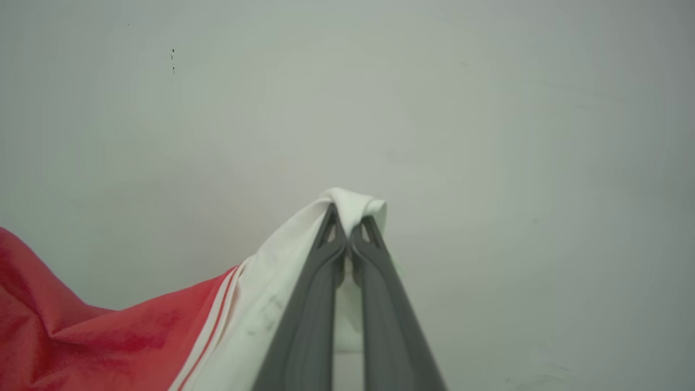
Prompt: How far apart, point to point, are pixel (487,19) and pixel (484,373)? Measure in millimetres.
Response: About 516 mm

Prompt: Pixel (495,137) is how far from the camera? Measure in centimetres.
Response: About 33.3 cm

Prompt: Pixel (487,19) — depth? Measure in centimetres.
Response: About 32.8 cm

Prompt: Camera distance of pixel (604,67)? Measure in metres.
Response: About 0.304 m

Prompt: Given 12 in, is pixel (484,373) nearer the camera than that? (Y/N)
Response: N

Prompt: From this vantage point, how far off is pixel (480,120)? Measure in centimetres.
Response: About 33.5 cm

